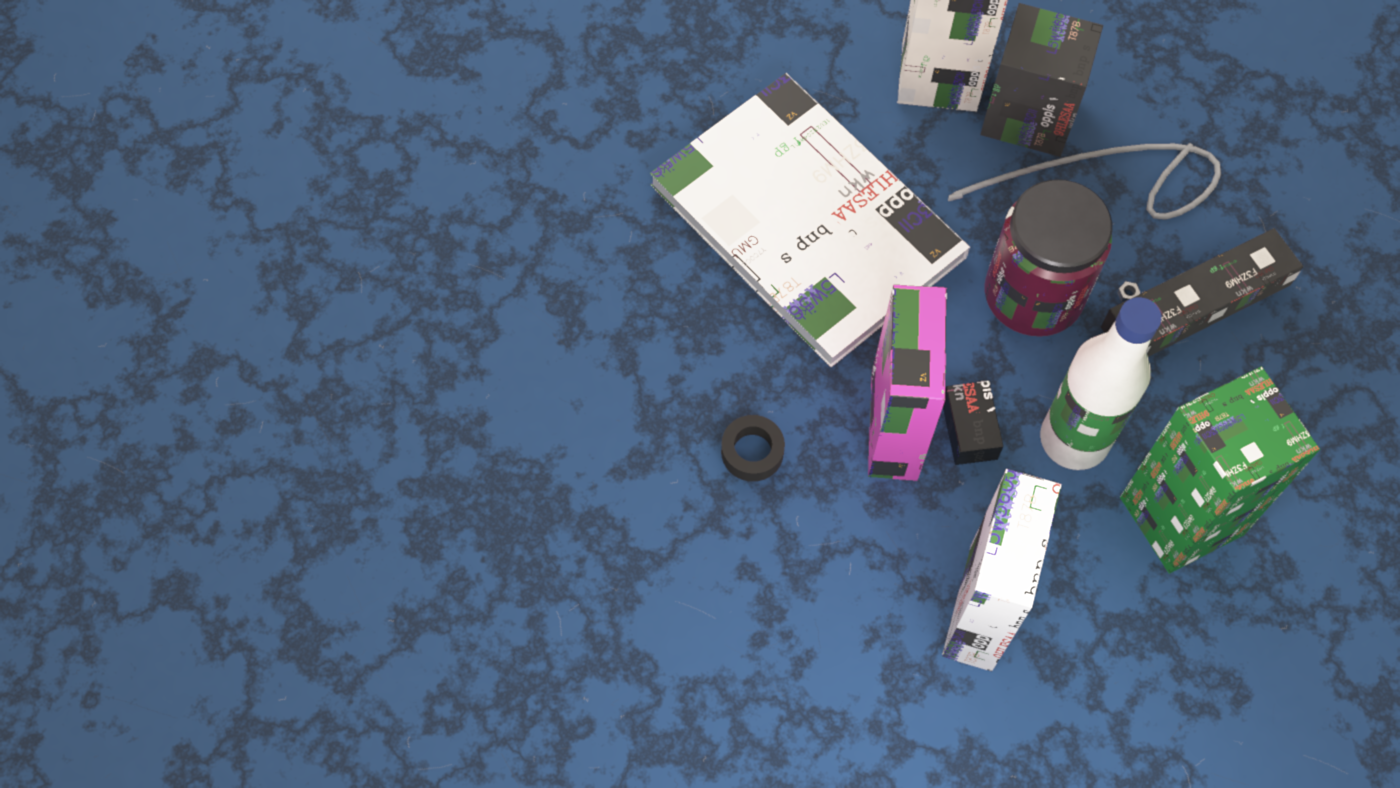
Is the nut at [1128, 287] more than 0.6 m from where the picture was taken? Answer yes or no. yes
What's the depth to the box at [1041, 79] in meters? 1.5 m
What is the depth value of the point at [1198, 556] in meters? 1.4 m
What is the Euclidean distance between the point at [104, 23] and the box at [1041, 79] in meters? 0.9 m
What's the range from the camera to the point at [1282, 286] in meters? 1.5 m
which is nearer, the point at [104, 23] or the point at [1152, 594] the point at [1152, 594]
